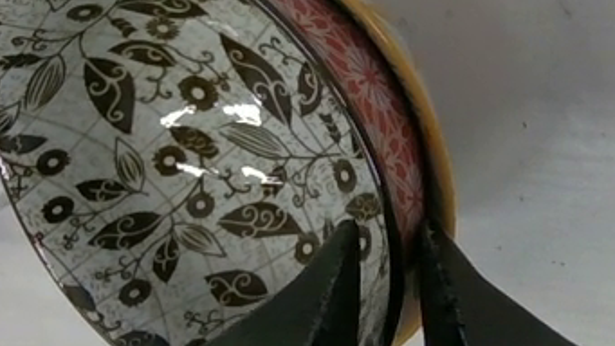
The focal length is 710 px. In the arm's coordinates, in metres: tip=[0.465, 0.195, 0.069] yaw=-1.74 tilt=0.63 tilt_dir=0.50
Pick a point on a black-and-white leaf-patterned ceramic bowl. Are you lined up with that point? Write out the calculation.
Black-and-white leaf-patterned ceramic bowl: pixel (186, 141)
Where the gripper would land if it went straight down: (476, 128)
Error right in the picture: about -0.070 m
Error up in the picture: about -0.003 m
Picture right, in the arm's axes = (cos(yaw), sin(yaw)) = (cos(-1.74), sin(-1.74)) = (-0.168, -0.986)
Picture up, in the arm's axes = (-sin(yaw), cos(yaw)) = (0.986, -0.168)
Move = error right * picture right + error up * picture up = -0.070 * (-0.168, -0.986) + (-0.003) * (0.986, -0.168) = (0.009, 0.070) m
New position = tip + move = (0.465, 0.195) + (0.009, 0.070) = (0.474, 0.265) m
Length of the move = sqrt(0.009^2 + 0.070^2) = 0.071 m
Lined up (within 0.02 m)? 0.071 >= 0.02, so no
